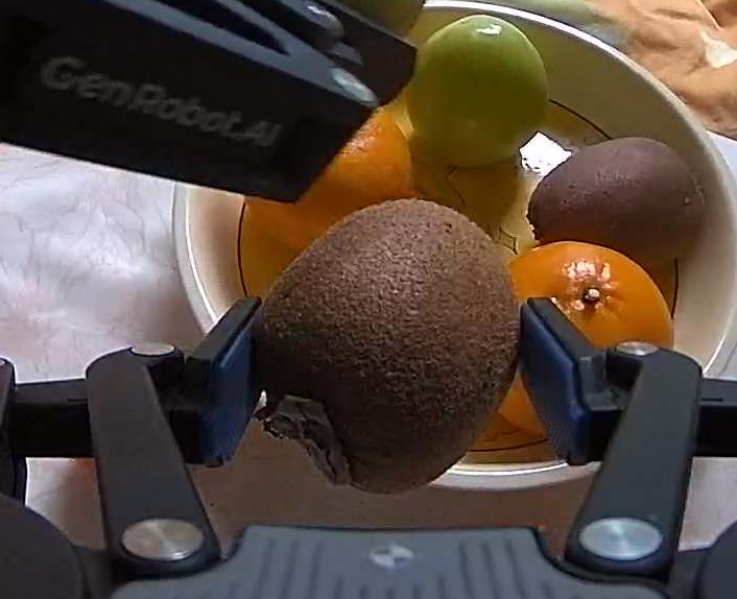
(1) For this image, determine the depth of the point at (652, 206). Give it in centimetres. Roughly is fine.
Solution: 25 centimetres
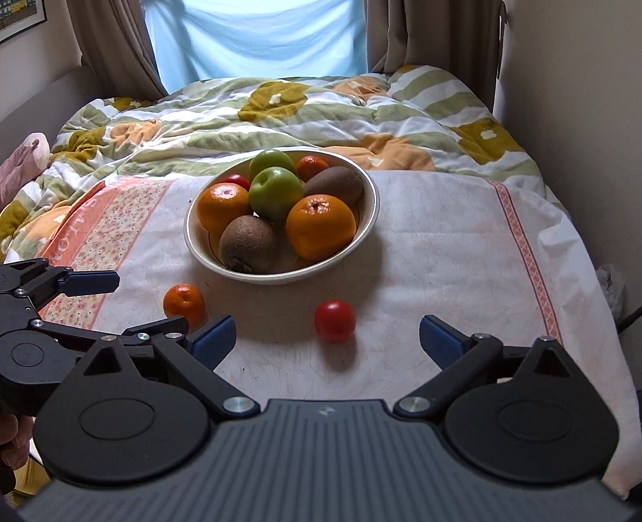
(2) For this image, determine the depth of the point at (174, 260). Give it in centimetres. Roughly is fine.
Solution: 30 centimetres
